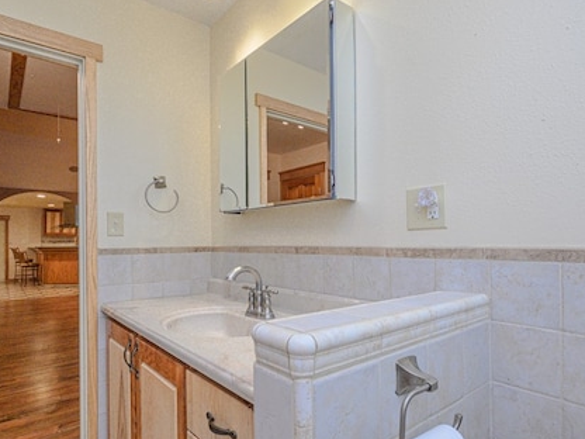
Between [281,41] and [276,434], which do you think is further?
[281,41]

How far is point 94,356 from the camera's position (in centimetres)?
175

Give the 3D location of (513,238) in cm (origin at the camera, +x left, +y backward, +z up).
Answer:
(-57, -94, -5)

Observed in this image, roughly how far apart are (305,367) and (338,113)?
0.99 meters

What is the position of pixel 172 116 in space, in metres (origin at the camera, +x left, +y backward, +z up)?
(0.65, -2.09, 0.56)

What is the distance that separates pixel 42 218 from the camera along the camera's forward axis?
38.0 ft

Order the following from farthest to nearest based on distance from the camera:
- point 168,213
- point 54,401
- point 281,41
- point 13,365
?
1. point 13,365
2. point 54,401
3. point 168,213
4. point 281,41

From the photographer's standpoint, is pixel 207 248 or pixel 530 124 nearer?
pixel 530 124

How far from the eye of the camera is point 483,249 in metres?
1.00

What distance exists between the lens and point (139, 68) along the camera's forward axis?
1994mm

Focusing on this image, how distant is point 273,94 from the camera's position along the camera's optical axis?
1700 mm

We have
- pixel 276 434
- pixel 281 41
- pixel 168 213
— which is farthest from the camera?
pixel 168 213

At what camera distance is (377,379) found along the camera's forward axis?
0.68 meters

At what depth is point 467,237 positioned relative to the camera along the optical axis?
1.03 metres

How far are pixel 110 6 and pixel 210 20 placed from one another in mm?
515

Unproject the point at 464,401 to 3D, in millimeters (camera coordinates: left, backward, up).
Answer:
(-424, -883, -448)

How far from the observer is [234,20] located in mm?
2050

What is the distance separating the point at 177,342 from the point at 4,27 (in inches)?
60.5

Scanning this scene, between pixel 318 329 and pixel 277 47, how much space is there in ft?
4.57

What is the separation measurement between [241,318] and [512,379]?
1019mm

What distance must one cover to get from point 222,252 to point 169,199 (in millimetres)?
405

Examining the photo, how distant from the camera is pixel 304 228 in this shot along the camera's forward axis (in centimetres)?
158

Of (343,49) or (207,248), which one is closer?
(343,49)
